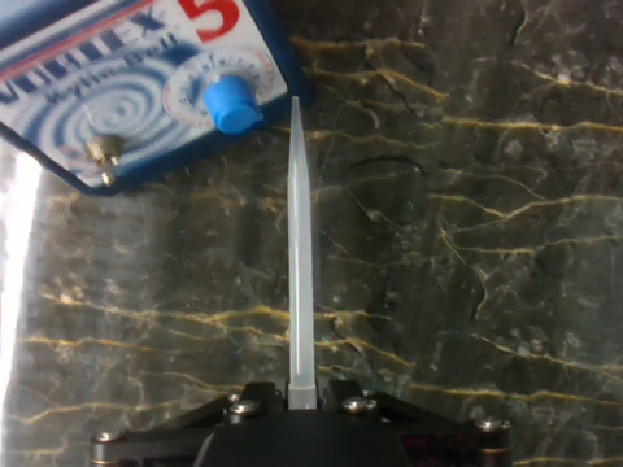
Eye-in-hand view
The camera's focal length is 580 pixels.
What's the depth to the spot at (79,221)?
(A) 0.318 m (B) 0.692 m (C) 0.146 m
A
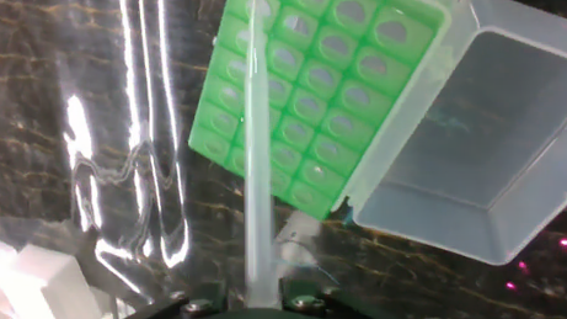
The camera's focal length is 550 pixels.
What's the depth to the spot at (86,272)?
(A) 0.465 m (B) 0.699 m
B
